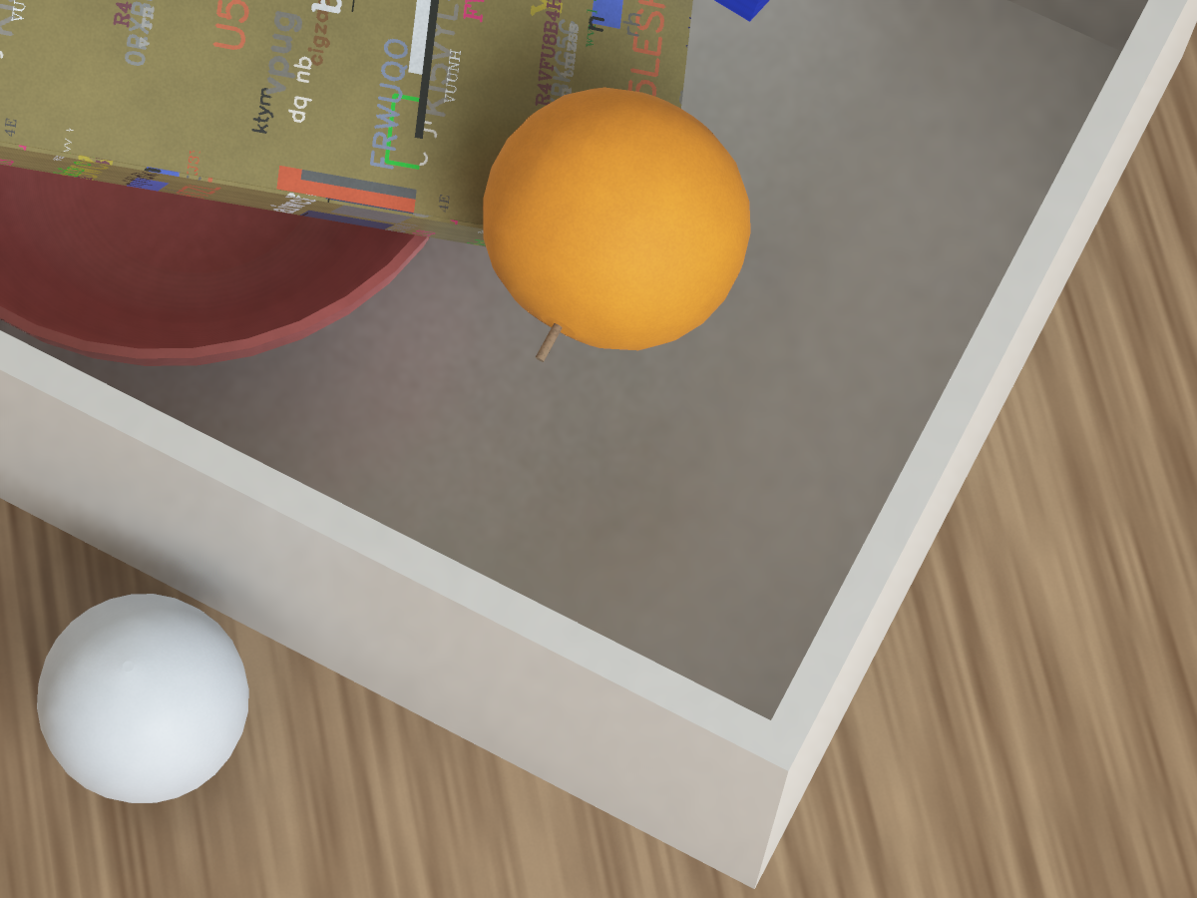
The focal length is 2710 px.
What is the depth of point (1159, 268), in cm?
82.3
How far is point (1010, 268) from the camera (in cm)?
68.9
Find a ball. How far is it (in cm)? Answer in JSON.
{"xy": [143, 698], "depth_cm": 71.0}
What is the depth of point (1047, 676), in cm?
77.3
